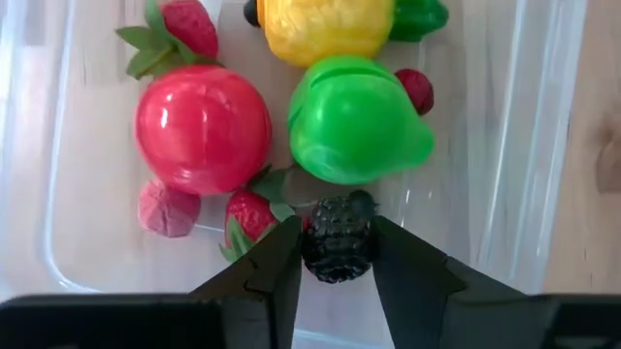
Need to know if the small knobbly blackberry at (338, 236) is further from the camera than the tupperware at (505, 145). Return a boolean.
False
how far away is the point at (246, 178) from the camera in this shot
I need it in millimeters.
Roughly 139 millimeters
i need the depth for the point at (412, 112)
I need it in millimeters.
Roughly 124 millimeters
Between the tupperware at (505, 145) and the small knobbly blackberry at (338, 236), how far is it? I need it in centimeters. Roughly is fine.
Roughly 11 centimeters
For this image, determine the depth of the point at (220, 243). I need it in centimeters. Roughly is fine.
Roughly 17 centimeters
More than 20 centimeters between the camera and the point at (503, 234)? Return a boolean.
False
